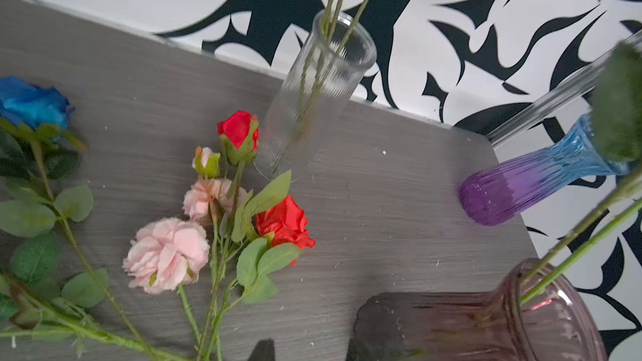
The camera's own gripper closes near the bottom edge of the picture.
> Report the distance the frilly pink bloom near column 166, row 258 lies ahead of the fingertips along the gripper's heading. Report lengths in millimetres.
147 millimetres
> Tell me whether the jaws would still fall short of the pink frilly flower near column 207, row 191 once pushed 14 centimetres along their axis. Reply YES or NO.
YES
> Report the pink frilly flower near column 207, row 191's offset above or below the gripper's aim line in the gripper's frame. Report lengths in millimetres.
Down 38 millimetres
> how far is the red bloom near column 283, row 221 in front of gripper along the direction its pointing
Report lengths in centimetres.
20.8 centimetres
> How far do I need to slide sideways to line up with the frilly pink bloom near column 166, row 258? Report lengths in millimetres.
Left 132 millimetres
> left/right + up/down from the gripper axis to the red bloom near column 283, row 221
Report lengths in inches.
Left 1.0 inches / down 2.9 inches
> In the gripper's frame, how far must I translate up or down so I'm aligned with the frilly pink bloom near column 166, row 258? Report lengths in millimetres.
Down 74 millimetres
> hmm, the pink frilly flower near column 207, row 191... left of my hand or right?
Left
